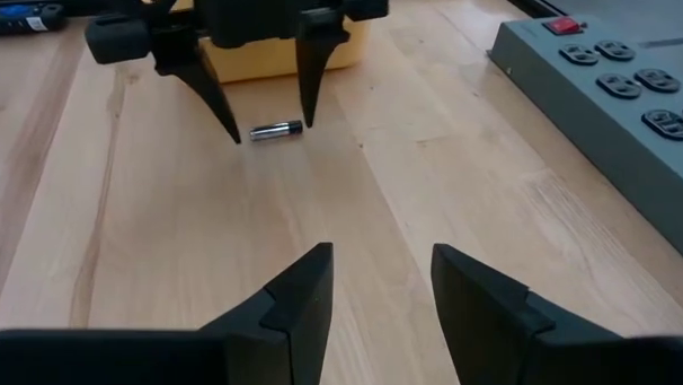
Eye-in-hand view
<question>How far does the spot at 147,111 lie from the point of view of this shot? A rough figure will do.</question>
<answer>0.32 m</answer>
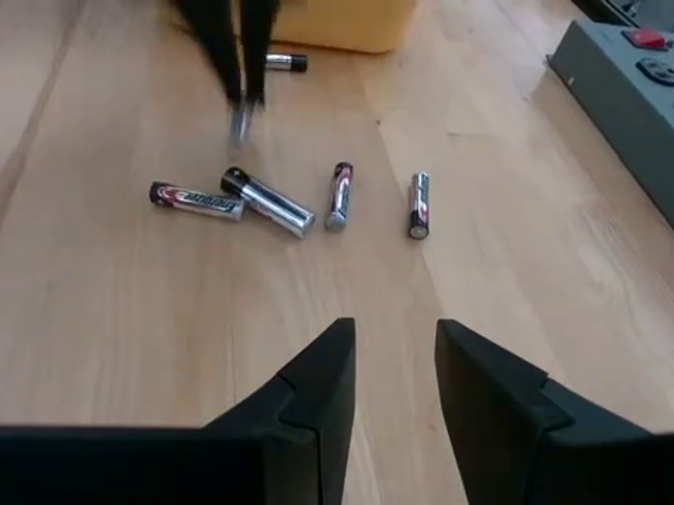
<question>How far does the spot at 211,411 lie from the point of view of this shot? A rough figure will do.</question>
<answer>0.16 m</answer>
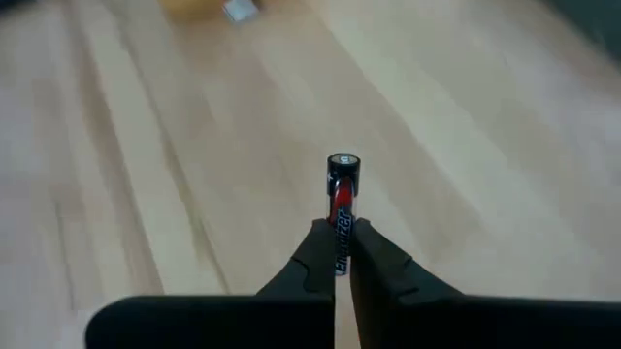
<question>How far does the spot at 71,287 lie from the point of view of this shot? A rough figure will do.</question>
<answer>0.25 m</answer>
